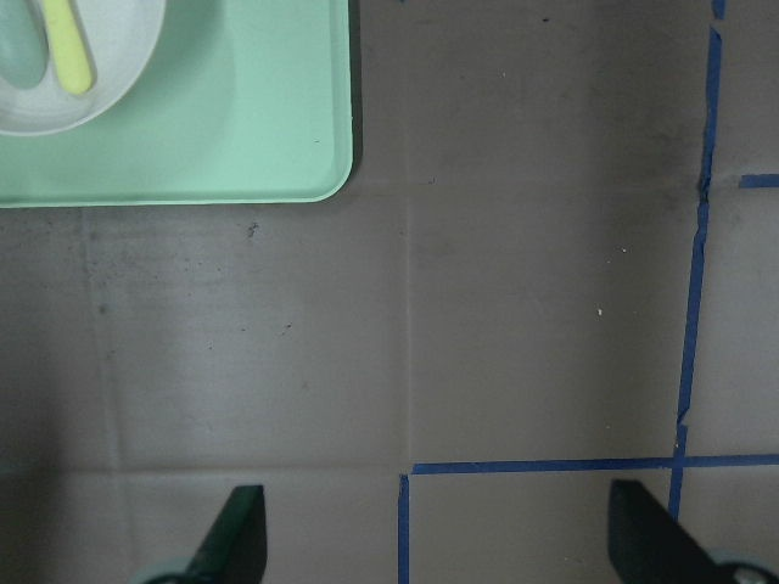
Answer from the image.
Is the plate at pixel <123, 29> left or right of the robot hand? left
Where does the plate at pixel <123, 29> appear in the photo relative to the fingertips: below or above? above
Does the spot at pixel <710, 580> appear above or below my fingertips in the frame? below
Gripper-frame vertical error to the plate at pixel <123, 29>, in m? up by 0.221
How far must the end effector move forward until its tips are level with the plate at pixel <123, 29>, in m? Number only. 0.265
